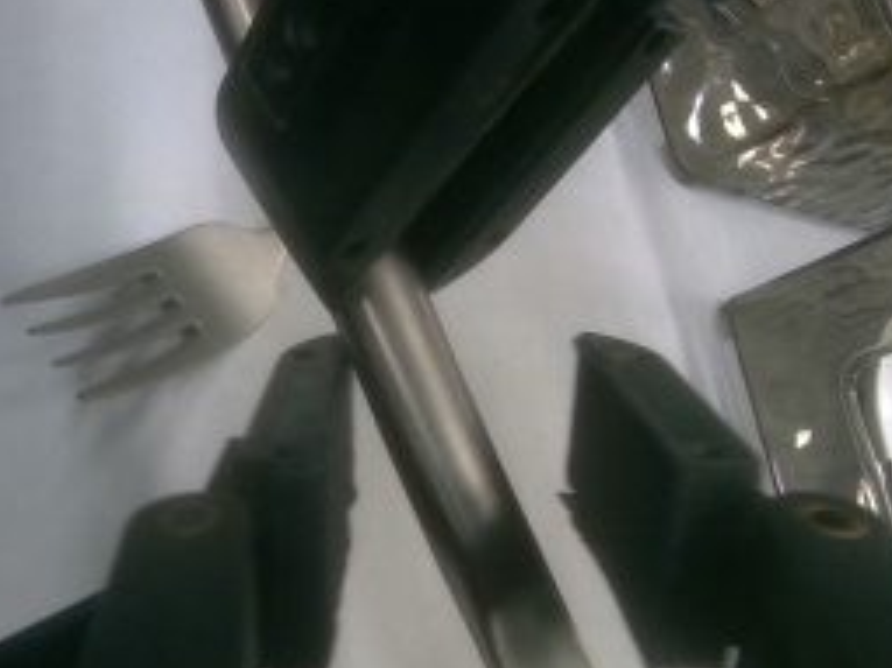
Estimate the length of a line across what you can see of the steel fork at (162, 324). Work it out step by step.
Physical span ≈ 2.3 cm
Endpoints: (135, 250), (178, 368)
Span in pixels = √((178 − 135)² + (368 − 250)²) = 126 px
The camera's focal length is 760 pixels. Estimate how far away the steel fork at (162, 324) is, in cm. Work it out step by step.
Depth = focal length × physical span ÷ span in pixels = 760 × 2.3 ÷ 126 = 13.9 cm
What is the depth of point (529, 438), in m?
0.182
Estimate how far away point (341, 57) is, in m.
0.067
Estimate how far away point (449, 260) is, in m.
0.089
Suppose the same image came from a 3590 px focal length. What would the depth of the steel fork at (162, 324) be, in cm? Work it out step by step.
Depth = focal length × physical span ÷ span in pixels = 3590 × 2.3 ÷ 126 = 65.5 cm
